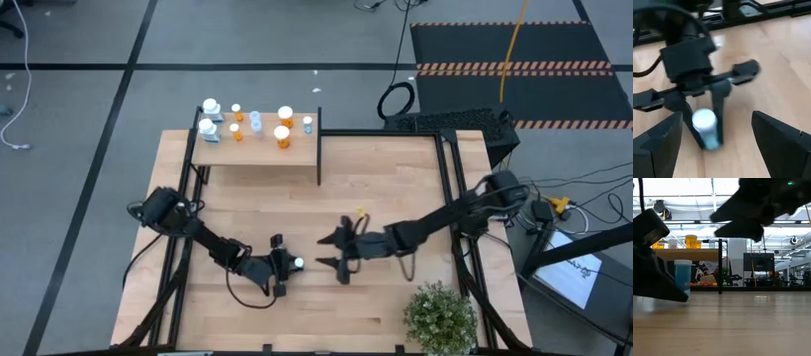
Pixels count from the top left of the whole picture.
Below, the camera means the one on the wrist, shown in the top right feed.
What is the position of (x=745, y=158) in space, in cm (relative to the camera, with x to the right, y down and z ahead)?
(3.0, 9.0, 21.2)

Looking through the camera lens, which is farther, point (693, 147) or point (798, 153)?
point (693, 147)

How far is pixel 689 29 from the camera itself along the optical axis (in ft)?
0.712

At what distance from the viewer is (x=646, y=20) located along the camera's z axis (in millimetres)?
180

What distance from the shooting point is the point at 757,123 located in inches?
3.93

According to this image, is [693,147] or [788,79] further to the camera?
[788,79]

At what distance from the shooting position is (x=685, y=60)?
0.179m

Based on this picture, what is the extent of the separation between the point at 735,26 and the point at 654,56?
0.249 meters

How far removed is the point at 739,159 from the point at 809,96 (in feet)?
0.508

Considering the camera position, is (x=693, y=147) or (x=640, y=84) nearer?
(x=693, y=147)

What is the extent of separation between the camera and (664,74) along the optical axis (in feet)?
1.147

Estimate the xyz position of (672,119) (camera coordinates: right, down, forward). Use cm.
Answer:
(-2.8, 1.7, 8.7)

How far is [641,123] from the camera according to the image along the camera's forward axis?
0.856 feet

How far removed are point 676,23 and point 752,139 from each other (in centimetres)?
18.9

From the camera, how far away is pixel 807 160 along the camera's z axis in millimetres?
62

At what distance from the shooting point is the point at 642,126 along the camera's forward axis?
0.840ft

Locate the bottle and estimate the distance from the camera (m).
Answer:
(705, 125), 0.182 m

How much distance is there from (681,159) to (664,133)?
167 mm
